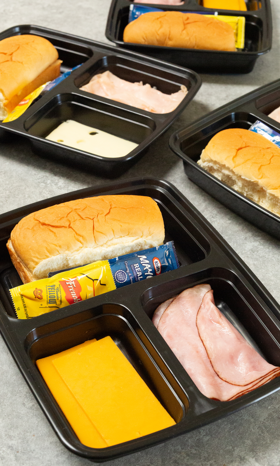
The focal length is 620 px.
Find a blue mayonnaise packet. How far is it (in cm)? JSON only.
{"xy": [140, 264], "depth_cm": 53.2}
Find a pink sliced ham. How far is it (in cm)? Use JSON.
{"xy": [134, 93], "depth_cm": 73.3}
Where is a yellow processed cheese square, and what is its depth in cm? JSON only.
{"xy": [105, 394], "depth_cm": 46.9}
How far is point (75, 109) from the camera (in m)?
0.710
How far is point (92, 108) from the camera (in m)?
0.706
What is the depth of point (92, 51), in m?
0.768
